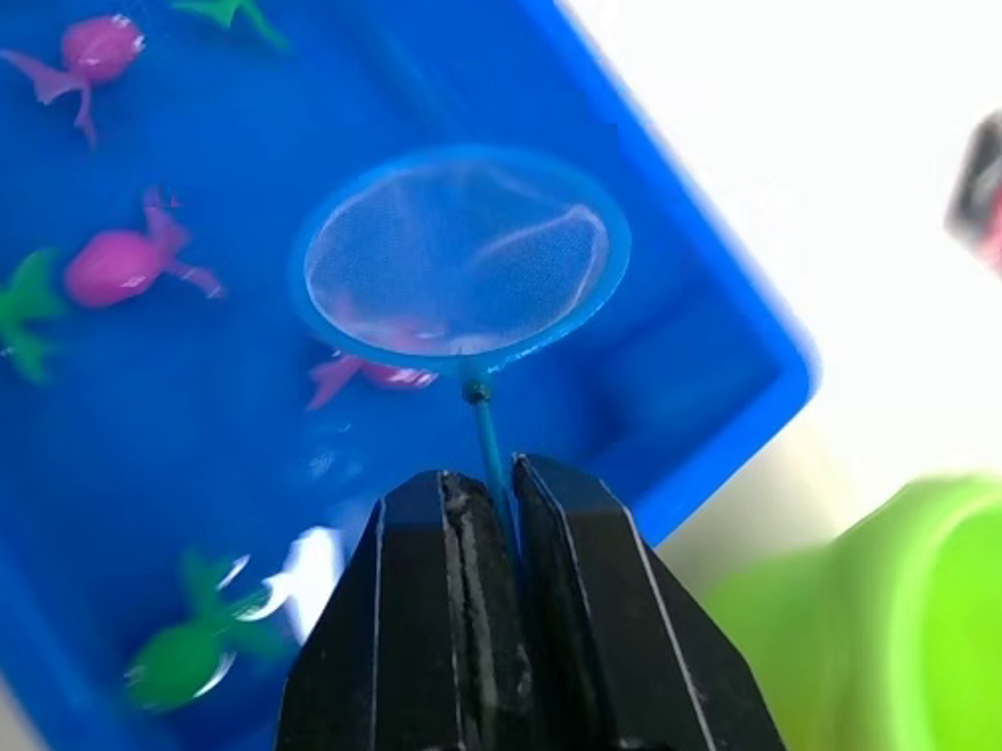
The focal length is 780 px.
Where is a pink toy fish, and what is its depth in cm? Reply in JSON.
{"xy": [100, 46], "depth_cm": 21.3}
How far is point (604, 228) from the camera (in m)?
0.172
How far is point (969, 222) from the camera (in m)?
0.396
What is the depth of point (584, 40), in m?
0.219
